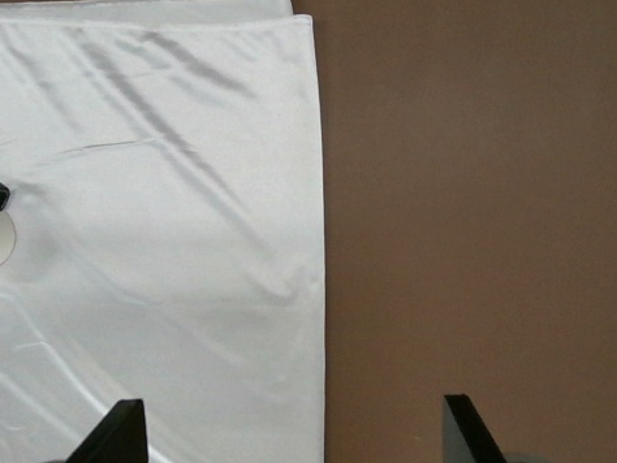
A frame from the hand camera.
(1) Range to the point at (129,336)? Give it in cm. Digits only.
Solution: 55.5
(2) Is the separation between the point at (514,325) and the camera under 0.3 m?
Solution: No.
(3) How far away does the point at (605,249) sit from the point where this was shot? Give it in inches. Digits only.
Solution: 19.4
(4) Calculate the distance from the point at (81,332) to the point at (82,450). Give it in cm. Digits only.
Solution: 47.8
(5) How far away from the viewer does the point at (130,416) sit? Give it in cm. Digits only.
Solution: 14.3
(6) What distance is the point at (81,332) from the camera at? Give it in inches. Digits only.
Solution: 21.9
